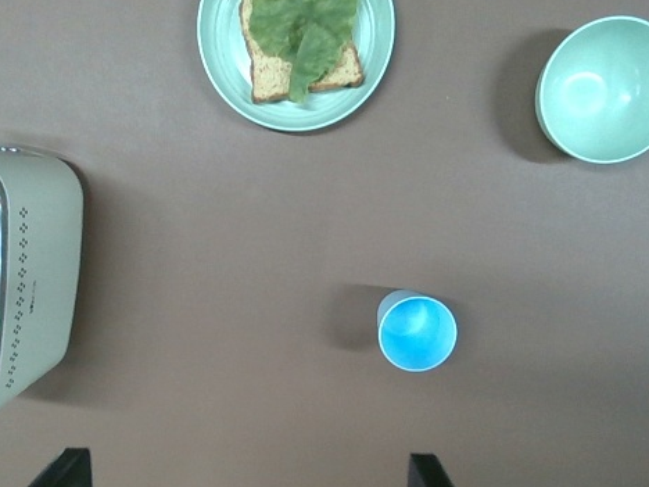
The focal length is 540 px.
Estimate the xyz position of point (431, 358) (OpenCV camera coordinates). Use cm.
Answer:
(10.9, 11.8, 55.0)

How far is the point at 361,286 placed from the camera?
2.009 feet

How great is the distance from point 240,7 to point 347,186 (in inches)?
8.42

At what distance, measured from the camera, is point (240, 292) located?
1.994ft

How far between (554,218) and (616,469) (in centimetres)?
31.6

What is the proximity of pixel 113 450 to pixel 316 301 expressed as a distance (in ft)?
1.023

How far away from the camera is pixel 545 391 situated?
0.635 meters

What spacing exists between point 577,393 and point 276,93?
0.482 m

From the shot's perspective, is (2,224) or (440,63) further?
(440,63)

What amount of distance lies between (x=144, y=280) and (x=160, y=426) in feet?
0.589

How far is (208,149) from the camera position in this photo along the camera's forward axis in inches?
23.14

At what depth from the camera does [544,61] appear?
591 mm

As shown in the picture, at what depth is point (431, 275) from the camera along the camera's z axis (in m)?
0.614

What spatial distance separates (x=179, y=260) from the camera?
601 mm

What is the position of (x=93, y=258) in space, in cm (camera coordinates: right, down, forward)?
(-26.4, 1.7, 59.7)

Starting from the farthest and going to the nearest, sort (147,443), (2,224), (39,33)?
(147,443) > (39,33) > (2,224)

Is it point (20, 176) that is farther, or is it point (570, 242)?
point (570, 242)

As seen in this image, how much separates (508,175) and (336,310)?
23.8 centimetres

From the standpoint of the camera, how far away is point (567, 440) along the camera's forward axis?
2.109 feet

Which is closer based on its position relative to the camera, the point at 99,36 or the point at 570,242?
the point at 99,36

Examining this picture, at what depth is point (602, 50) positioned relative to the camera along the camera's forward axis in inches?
22.50

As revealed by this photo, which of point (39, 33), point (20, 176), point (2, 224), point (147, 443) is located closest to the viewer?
point (2, 224)

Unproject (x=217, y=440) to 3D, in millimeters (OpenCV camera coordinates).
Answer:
(-130, 238, 628)
